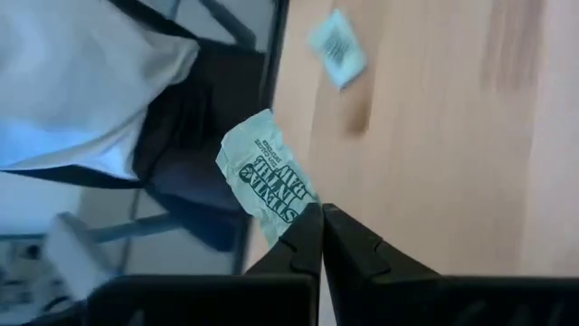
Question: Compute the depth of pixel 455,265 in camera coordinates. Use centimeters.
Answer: Roughly 17.0cm

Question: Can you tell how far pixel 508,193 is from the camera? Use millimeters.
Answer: Roughly 159mm

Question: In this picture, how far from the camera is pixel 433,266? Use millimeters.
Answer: Roughly 176mm

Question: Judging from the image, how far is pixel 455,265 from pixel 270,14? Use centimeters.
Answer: Roughly 25.7cm

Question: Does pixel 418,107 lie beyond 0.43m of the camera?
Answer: Nope

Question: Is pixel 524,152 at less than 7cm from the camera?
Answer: Nope

